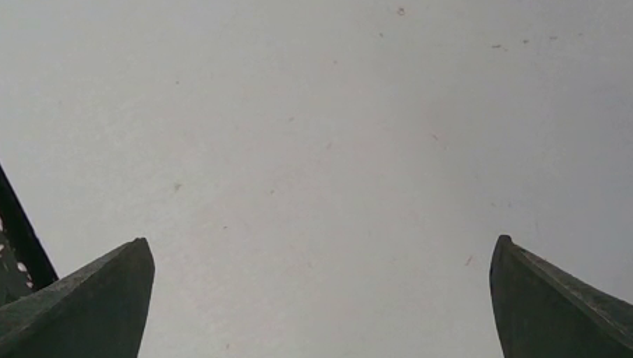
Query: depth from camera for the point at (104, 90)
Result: About 14.0 inches from the camera.
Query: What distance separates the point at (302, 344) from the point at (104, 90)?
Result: My estimate is 7.4 inches.
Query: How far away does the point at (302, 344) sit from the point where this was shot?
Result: It's roughly 13.2 inches from the lens.
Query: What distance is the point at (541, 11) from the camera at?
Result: The depth is 13.2 inches.
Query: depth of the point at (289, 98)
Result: Roughly 13.6 inches.
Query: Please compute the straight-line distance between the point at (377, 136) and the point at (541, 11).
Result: They're about 4.5 inches apart.
